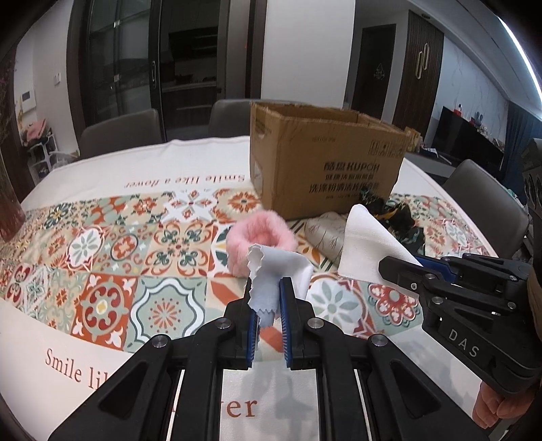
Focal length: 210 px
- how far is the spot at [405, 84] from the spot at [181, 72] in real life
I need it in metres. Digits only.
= 3.36
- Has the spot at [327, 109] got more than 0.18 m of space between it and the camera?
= Yep
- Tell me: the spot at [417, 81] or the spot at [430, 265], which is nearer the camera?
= spot at [430, 265]
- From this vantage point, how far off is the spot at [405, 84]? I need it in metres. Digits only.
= 1.62
